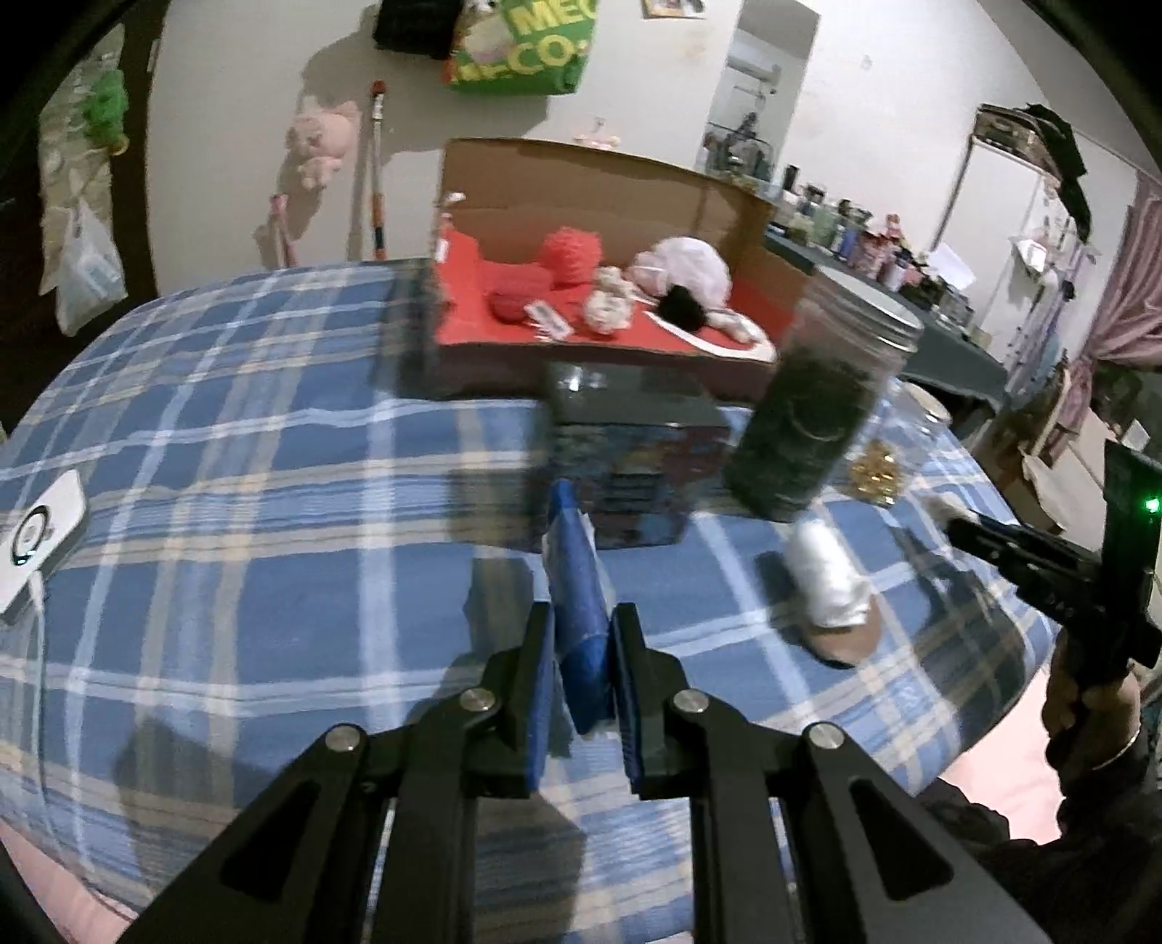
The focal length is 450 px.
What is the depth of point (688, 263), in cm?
38.1
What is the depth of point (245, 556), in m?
0.15
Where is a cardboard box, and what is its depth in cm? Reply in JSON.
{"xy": [522, 188], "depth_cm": 36.1}
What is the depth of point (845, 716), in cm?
15.1
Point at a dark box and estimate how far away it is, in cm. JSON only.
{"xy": [639, 441], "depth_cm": 15.0}
